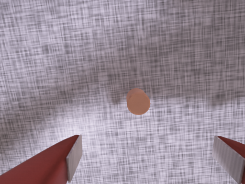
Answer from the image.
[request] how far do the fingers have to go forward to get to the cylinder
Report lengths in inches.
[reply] 1.2 inches
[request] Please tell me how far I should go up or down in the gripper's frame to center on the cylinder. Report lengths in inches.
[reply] up 1.1 inches
